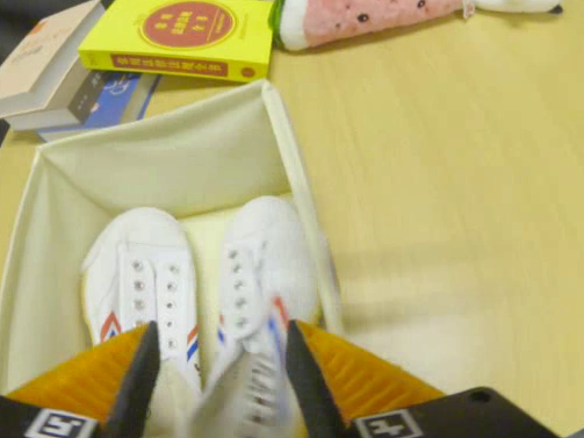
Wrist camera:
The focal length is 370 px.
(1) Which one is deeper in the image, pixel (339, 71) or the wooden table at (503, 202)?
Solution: pixel (339, 71)
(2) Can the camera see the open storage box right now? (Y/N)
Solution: Y
